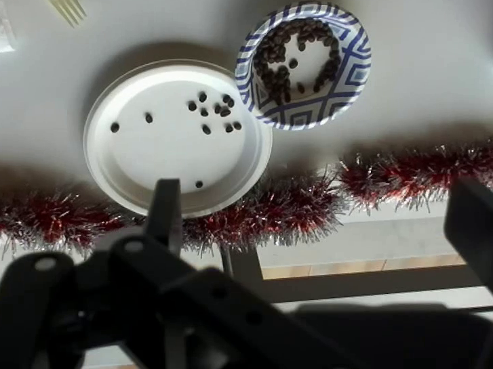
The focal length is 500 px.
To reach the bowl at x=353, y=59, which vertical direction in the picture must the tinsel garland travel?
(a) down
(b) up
(b)

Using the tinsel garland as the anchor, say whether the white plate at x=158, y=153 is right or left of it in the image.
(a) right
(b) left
(b)

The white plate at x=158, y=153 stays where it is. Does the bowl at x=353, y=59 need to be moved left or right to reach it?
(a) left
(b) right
(a)

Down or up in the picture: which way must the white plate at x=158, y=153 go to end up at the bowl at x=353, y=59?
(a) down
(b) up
(b)

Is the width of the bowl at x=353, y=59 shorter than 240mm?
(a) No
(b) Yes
(b)

